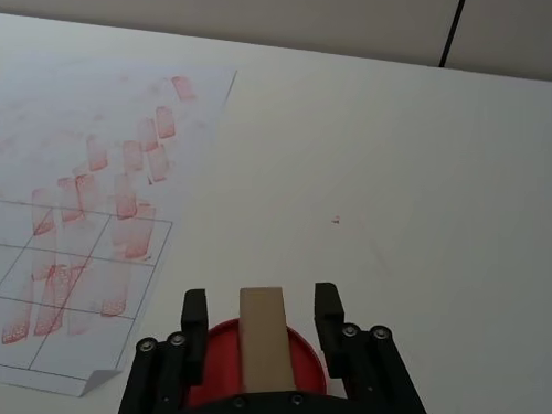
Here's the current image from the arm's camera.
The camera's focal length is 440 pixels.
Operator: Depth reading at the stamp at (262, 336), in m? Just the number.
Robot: 0.154
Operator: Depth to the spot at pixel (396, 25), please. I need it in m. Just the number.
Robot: 0.402
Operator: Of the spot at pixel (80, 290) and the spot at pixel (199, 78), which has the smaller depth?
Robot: spot at pixel (80, 290)
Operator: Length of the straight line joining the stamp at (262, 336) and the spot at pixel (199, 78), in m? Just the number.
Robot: 0.277
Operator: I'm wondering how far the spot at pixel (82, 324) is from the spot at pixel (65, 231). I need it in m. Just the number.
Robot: 0.067
